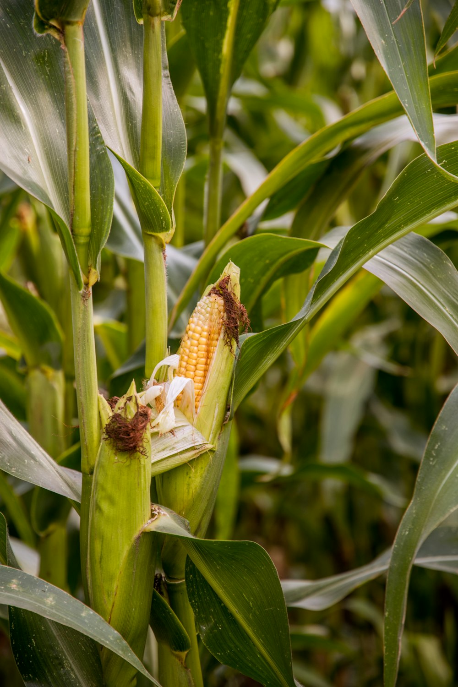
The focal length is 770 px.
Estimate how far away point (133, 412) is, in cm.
59.9
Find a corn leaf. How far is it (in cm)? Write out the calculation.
Pixel: (265, 262)
Edges: (208, 281), (319, 243)
Size in the image = sqrt((319 - 208)**2 + (281 - 243)**2) = 117 px
Real size ~ 12.1 cm
Depth = focal length * real size / size in the image = 770 * 12.1 / 117 = 79.6 cm
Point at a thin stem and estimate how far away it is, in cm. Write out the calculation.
Pixel: (154, 178)
Edges: (151, 0), (151, 371)
Size in the image = 371 - 0 = 371 px
Real size ~ 31.1 cm
Depth = focal length * real size / size in the image = 770 * 31.1 / 371 = 64.5 cm
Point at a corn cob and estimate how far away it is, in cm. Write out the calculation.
Pixel: (211, 405)
Edges: (178, 575), (231, 262)
Size in the image = sqrt((231 - 178)**2 + (575 - 262)**2) = 317 px
Real size ~ 26.9 cm
Depth = focal length * real size / size in the image = 770 * 26.9 / 317 = 65.3 cm
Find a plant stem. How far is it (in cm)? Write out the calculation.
Pixel: (80, 242)
Edges: (76, 23), (84, 584)
Size in the image = sqrt((84 - 76)**2 + (584 - 23)**2) = 561 px
Real size ~ 45.3 cm
Depth = focal length * real size / size in the image = 770 * 45.3 / 561 = 62.2 cm
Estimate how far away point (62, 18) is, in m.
0.573
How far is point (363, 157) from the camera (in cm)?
90.1
